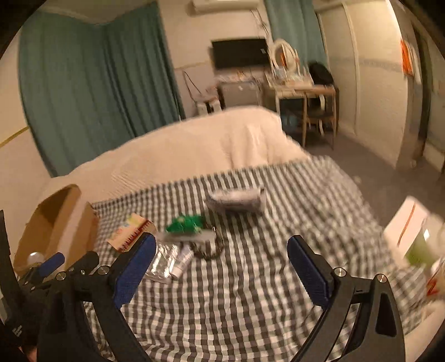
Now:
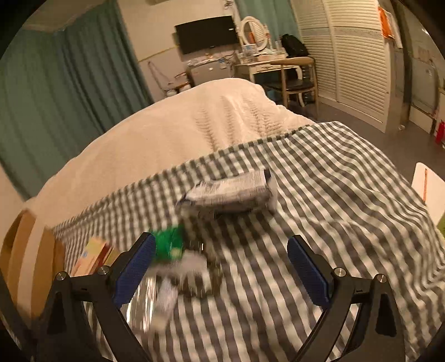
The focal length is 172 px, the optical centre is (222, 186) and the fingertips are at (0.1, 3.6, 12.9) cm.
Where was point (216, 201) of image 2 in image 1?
[228, 202]
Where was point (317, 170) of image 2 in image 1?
[298, 193]
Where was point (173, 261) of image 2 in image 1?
[194, 234]
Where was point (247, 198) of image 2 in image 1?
[246, 204]
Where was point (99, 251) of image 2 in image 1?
[139, 223]
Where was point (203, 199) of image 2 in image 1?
[221, 200]
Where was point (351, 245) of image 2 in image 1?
[306, 241]
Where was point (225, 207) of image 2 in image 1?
[233, 207]
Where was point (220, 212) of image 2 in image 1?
[229, 210]
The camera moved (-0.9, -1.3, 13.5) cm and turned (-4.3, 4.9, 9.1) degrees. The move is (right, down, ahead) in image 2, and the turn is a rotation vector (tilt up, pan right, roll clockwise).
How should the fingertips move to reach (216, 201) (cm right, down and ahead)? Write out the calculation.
In image 1: (228, 202)
Lens distortion: too large to triangulate
Estimated depth ≈ 19.3 cm
Right of the camera = (x - centre x) × depth / focal length = (216 - 222) × 19.3 / 172 = -0.7 cm
Down from the camera = (y - centre y) × depth / focal length = (201 - 186) × 19.3 / 172 = 1.7 cm
Offset = (right, down, depth) - fingertips = (-0.7, 1.7, 19.3) - (0.1, 3.6, 12.9) = (-0.8, -1.9, 6.4) cm
Between the fingers? no
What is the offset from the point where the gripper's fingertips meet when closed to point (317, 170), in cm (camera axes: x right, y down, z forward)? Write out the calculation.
In image 1: (298, 193)
Lens distortion: large, but it has little effect on this depth
Without the rotation = (298, 193) rotated by (4.3, -4.9, -9.1) degrees = (280, 170)
Parallax in x = 280 - 317 = -37 px
Pixels from centre = 280 - 222 = 58 px
Depth = (focal length × move right - pixels from centre × move ahead) / parallax = (172 × (-0.9) - 58 × 13.5) / (-37) = (-154.8 - 783) / (-37) = -937.8 / (-37) = 25.3 cm
Right of the camera ≈ 15.7 cm
Down from the camera ≈ -2.6 cm
Offset = (right, down, depth) - fingertips = (15.7, -2.6, 25.3) - (0.1, 3.6, 12.9) = (15.6, -6.2, 12.4) cm
Between the fingers? no
